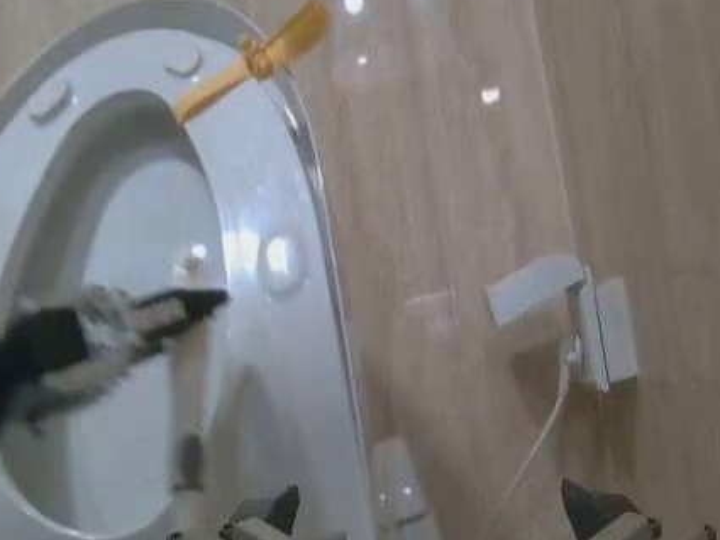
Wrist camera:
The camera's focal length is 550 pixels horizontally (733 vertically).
What's the length of the vector from point x=209, y=39 to point x=410, y=398 (centimeters)?
That's roughly 38.7 centimetres.
What's the range from the camera to point x=209, y=39 (centimeters)?
Roughly 54.2 centimetres.
is point x=600, y=16 nearer to camera compared to point x=520, y=451
yes
In this picture, how far from the camera is point x=580, y=305 (centimeters)?
I'd say 57.5 centimetres.
